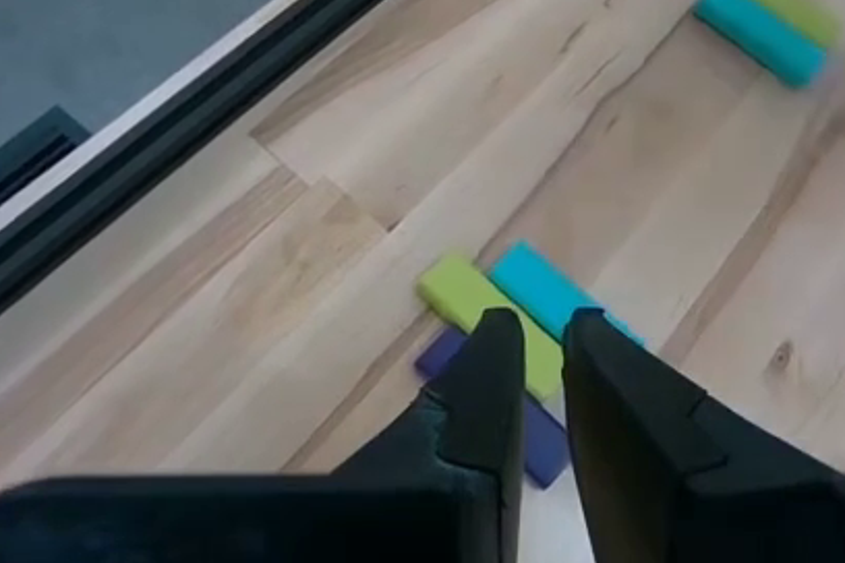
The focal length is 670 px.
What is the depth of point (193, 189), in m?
0.319
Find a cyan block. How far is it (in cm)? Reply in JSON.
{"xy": [527, 276], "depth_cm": 30.6}
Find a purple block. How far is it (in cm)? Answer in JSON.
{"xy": [545, 433], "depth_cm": 28.2}
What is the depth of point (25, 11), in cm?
129.8
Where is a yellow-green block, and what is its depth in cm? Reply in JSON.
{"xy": [812, 19], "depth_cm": 38.2}
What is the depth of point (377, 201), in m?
0.327
